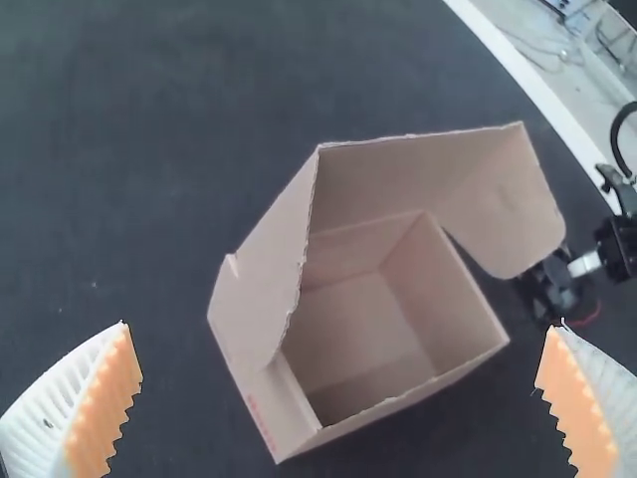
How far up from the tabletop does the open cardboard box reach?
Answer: I'd say 8.2 inches.
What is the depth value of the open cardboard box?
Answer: 18.6 inches from the camera.
